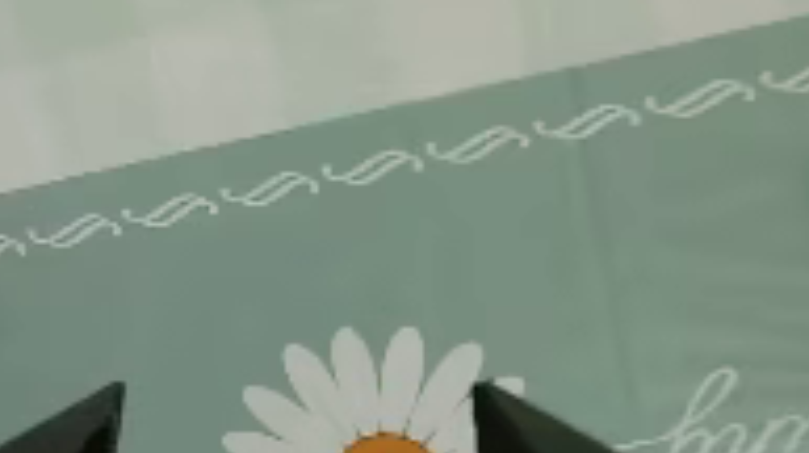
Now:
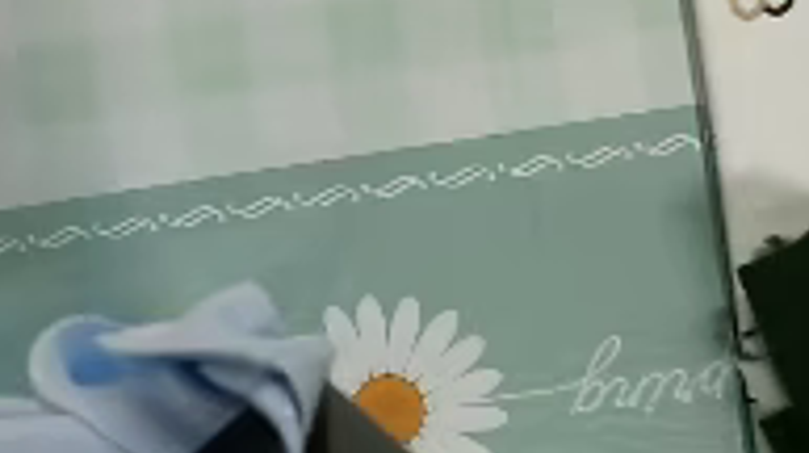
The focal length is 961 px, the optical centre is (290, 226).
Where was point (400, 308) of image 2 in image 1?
[393, 343]
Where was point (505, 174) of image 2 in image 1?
[544, 136]
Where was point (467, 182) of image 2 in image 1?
[485, 153]
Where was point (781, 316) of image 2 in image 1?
out of view
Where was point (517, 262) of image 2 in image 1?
[570, 267]
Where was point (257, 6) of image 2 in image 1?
out of view
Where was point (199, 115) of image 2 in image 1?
[72, 82]
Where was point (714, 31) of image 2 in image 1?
out of view
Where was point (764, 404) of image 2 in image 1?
out of view
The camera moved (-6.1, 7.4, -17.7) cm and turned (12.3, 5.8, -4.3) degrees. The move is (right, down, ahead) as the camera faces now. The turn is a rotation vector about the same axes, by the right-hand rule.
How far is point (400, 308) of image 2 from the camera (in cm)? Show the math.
Same point in image 1: (393, 343)
Lens distortion: small
Without the rotation = (393, 343) rotated by (-12.3, -5.8, 4.3) degrees = (280, 564)
Shift in y = 564 - 308 = 256 px
Pixels from centre = 564 - 226 = 338 px
Depth = (focal length * move down - pixels from centre * move ahead) / shift = (961 * 7.4 - 338 * (-17.7)) / 256 = (7111.4 - (-5982.6)) / 256 = 13094 / 256 = 51.1 cm
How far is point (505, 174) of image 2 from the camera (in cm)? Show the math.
Same point in image 1: (544, 136)
Lens distortion: small
Without the rotation = (544, 136) rotated by (-12.3, -5.8, 4.3) degrees = (441, 358)
Shift in y = 358 - 174 = 184 px
Pixels from centre = 358 - 226 = 132 px
Depth = (focal length * move down - pixels from centre * move ahead) / shift = (961 * 7.4 - 132 * (-17.7)) / 184 = (7111.4 - (-2336.4)) / 184 = 9447.8 / 184 = 51.3 cm
